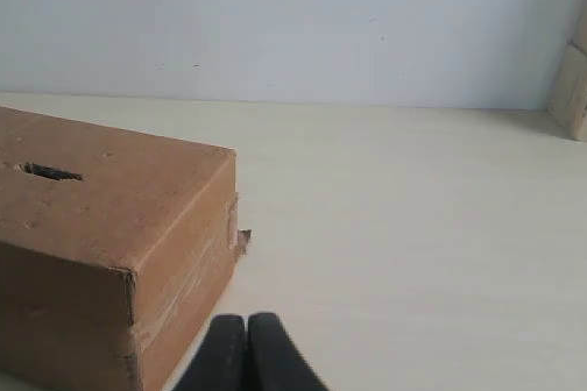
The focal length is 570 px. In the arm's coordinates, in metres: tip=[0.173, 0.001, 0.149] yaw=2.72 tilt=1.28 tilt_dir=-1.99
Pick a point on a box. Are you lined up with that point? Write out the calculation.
Box: pixel (42, 242)
Spot straight below the gripper: below the picture
Error right in the picture ≈ -0.092 m
Error up in the picture ≈ 0.132 m
Picture right, in the arm's axes = (cos(yaw), sin(yaw)) = (cos(2.72), sin(2.72)) = (-0.912, 0.409)
Picture up, in the arm's axes = (-sin(yaw), cos(yaw)) = (-0.409, -0.912)
Move = error right * picture right + error up * picture up = -0.092 * (-0.912, 0.409) + 0.132 * (-0.409, -0.912) = (0.030, -0.158) m
Goal = tip + move = (0.173, 0.001) + (0.030, -0.158) = (0.203, -0.157) m
Length of the move = sqrt(0.030^2 + (-0.158)^2) = 0.161 m
Lined up (within 0.02 m)? 0.161 >= 0.02, so no
